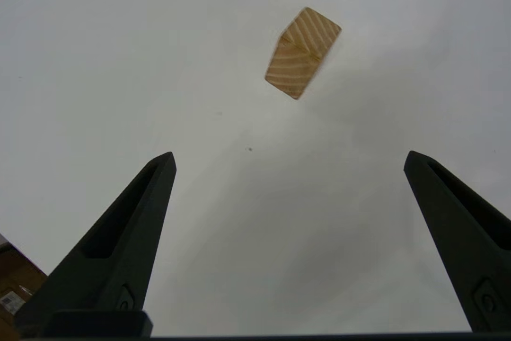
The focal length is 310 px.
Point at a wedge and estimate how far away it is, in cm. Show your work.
Position in the image: (302, 52)
Opposite edges: (279, 39), (321, 65)
Apparent size = √((321 − 279)² + (65 − 39)²) = 49 px
Actual size ≈ 2.7 cm
Depth = focal length × actual size / apparent size = 310 × 2.7 / 49 = 17.1 cm
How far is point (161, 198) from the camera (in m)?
0.105
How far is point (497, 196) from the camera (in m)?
0.190
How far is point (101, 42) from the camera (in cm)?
19.4
